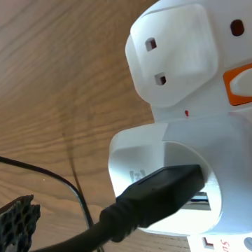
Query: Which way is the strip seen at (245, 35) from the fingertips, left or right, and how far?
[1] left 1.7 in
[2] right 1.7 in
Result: 2
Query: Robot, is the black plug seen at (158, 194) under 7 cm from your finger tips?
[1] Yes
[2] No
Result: 1
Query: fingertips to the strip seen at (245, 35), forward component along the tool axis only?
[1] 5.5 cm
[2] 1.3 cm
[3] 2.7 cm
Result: 3
